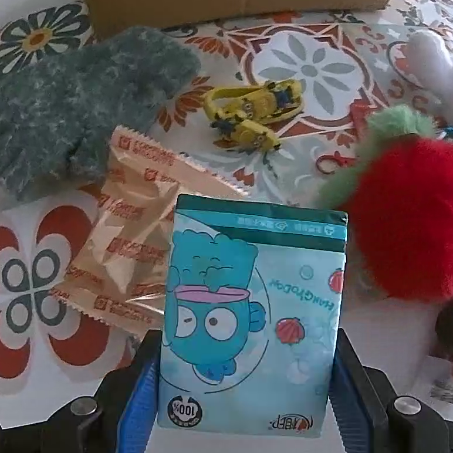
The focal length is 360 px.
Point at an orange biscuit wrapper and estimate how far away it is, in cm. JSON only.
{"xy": [137, 234], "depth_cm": 14.2}
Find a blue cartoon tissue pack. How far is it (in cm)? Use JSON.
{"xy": [251, 323], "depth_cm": 10.0}
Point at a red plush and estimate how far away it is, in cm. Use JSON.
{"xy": [421, 223], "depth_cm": 13.3}
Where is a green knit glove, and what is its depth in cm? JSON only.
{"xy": [78, 111], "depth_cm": 15.9}
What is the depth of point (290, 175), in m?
0.19
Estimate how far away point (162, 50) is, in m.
0.18
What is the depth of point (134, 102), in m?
0.17
